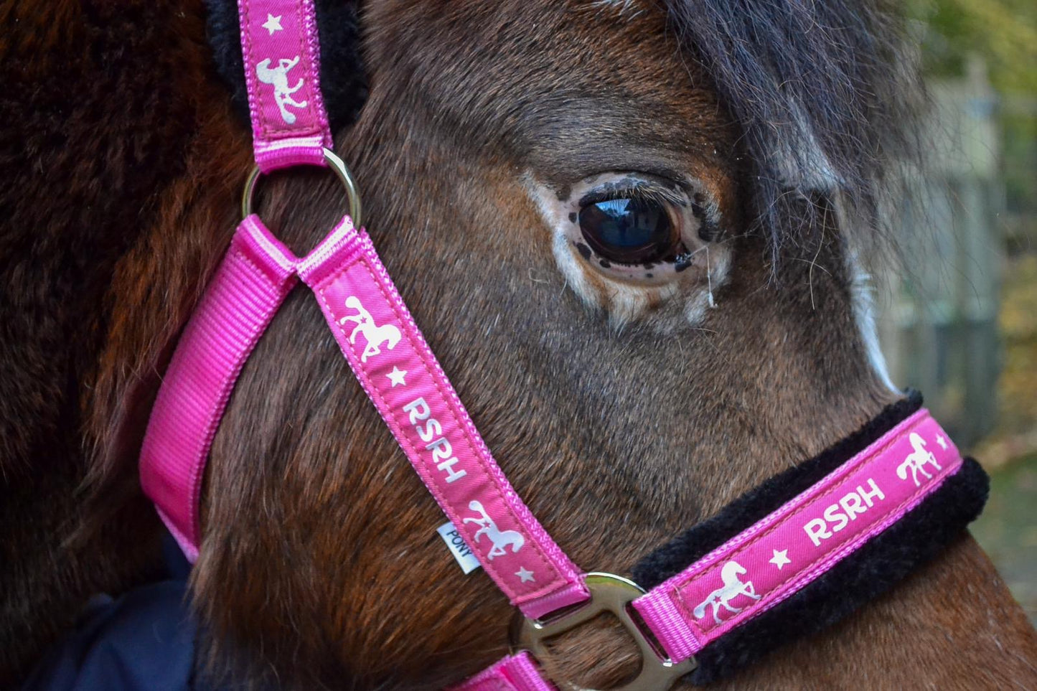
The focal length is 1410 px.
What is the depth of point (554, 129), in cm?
59.2
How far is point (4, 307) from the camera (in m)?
0.59
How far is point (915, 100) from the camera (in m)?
0.69
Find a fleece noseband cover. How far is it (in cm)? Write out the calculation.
Location: (843, 575)
Edge pixels: (644, 588), (983, 472)
Apparent size = sqrt((983 - 644)^2 + (588 - 472)^2) = 358 px
Actual size: about 15.0 cm
Distance from the camera = focal length * actual size / apparent size = 1410 * 15.0 / 358 = 59.1 cm
